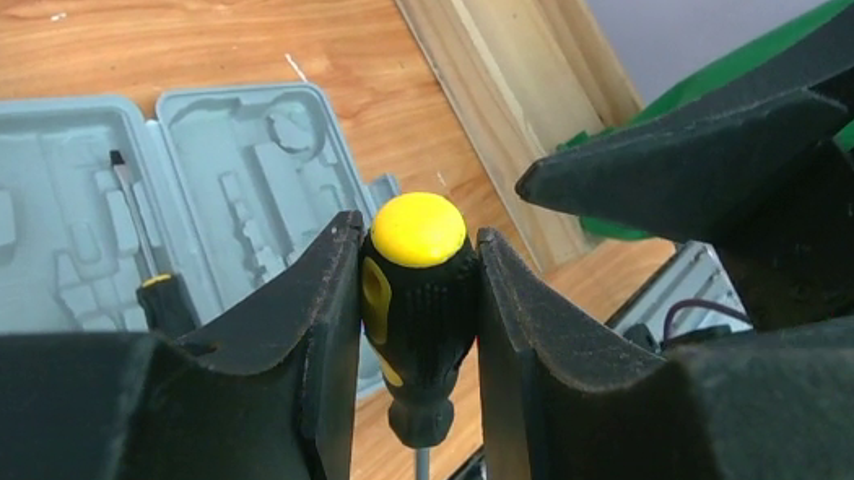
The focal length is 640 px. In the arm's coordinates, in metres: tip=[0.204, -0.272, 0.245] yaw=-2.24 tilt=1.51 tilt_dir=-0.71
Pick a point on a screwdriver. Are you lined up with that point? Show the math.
Screwdriver: at (420, 267)
Where the gripper would land if it went straight down: (126, 416)
Gap right in the picture ~ -0.016 m, ignoring height (the point only appears right of the landing spot because of the viewpoint)
Gap up in the picture ~ -0.020 m, ignoring height (the point only appears above the landing spot because of the viewpoint)
Picture right, in the arm's axes = (cos(yaw), sin(yaw)) = (cos(-2.24), sin(-2.24)) = (-0.620, -0.784)
Picture up, in the arm's axes = (-sin(yaw), cos(yaw)) = (0.784, -0.620)
Move = gap right * picture right + gap up * picture up = -0.016 * (-0.620, -0.784) + (-0.020) * (0.784, -0.620) = (-0.006, 0.025) m
Target = tip + move = (0.204, -0.272) + (-0.006, 0.025) = (0.198, -0.247) m
Distance to move = sqrt((-0.006)**2 + 0.025**2) = 0.026 m
Lined up (within 0.02 m)? 0.026 >= 0.02, so no
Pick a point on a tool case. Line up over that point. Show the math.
Tool case: at (15, 238)
Where the gripper would land if it went straight down: (126, 416)
Gap right in the picture ~ -0.073 m
Gap up in the picture ~ 0.068 m
Picture right, in the arm's axes = (cos(yaw), sin(yaw)) = (cos(-2.24), sin(-2.24)) = (-0.620, -0.784)
Picture up, in the arm's axes = (-sin(yaw), cos(yaw)) = (0.784, -0.620)
Move = gap right * picture right + gap up * picture up = -0.073 * (-0.620, -0.784) + 0.068 * (0.784, -0.620) = (0.099, 0.015) m
Target = tip + move = (0.204, -0.272) + (0.099, 0.015) = (0.303, -0.257) m
Distance to move = sqrt(0.099**2 + 0.015**2) = 0.100 m
Lined up already (within 0.02 m)? 0.100 >= 0.02, so no
